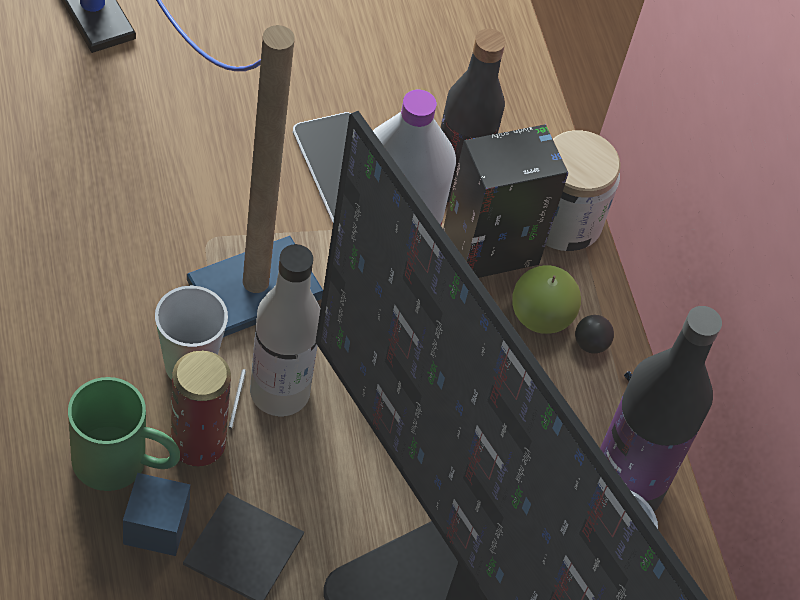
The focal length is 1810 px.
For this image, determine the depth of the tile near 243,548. roughly 1.69 metres
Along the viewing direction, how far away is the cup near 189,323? roughly 1.79 metres
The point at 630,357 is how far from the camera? roughly 1.87 metres
